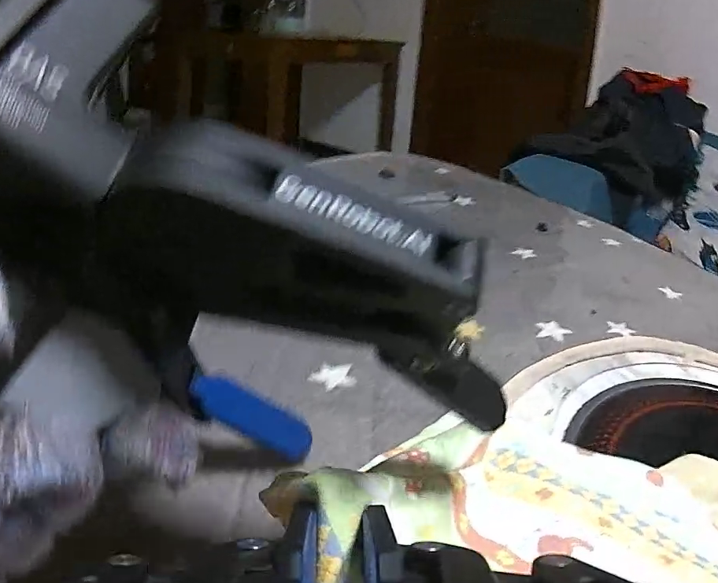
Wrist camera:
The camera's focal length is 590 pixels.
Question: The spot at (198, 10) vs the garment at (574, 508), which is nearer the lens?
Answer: Weighing the spot at (198, 10) against the garment at (574, 508) for camera distance, the nearer is the garment at (574, 508).

